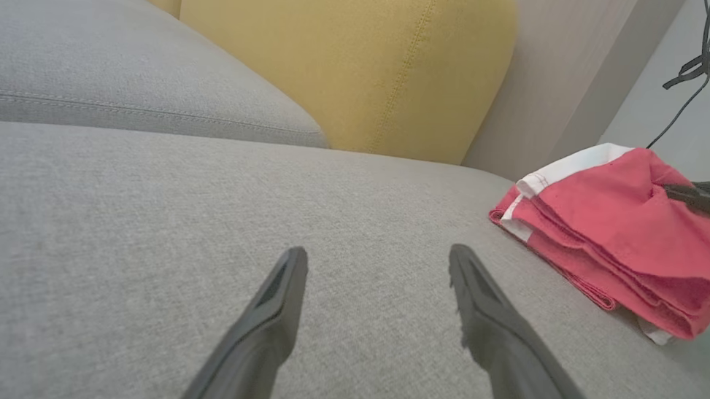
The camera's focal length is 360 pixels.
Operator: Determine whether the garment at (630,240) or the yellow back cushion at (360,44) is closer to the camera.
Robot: The garment.
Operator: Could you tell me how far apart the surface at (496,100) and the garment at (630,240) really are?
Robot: 54.3 cm.
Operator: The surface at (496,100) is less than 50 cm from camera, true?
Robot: No.
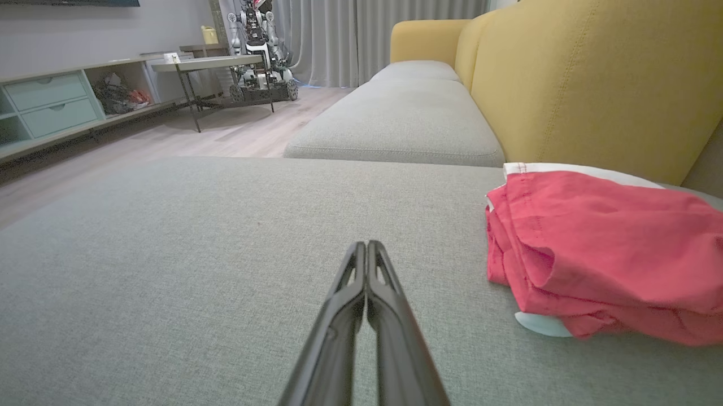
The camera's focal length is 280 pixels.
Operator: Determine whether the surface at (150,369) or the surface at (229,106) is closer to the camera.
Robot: The surface at (150,369).
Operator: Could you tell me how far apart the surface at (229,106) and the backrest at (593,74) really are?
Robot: 251.3 cm.
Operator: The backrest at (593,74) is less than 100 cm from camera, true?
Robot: Yes.
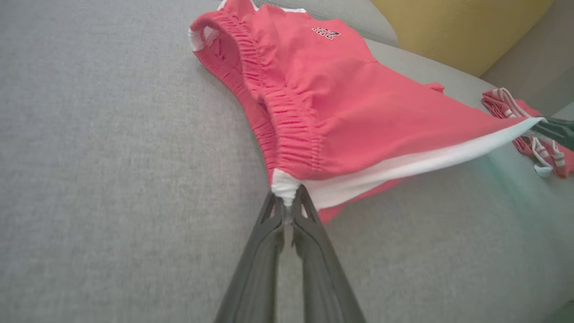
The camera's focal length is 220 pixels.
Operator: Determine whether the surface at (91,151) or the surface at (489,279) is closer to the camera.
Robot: The surface at (91,151).
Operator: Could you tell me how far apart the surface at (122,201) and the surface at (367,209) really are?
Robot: 16.2 cm.
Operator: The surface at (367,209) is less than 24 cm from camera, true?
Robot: Yes.
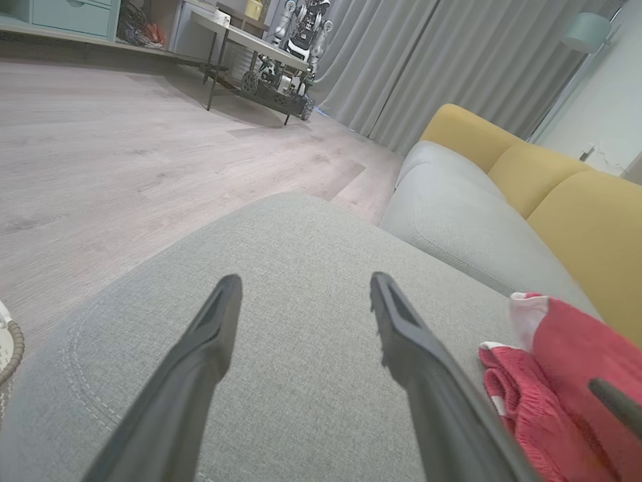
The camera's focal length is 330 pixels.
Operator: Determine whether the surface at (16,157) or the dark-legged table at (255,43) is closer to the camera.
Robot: The surface at (16,157).
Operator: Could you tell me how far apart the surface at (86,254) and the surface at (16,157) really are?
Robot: 44.4 cm.
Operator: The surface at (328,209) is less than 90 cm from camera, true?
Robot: Yes.
